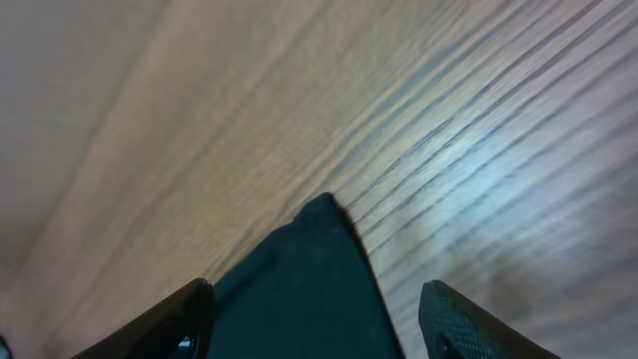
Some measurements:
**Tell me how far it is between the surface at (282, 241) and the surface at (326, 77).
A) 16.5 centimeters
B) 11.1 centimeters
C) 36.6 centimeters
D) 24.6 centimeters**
B) 11.1 centimeters

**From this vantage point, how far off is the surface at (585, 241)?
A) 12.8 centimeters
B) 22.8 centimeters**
A) 12.8 centimeters

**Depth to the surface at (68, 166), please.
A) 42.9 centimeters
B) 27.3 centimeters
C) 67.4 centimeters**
A) 42.9 centimeters

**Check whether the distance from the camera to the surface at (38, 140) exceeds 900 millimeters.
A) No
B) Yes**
A) No

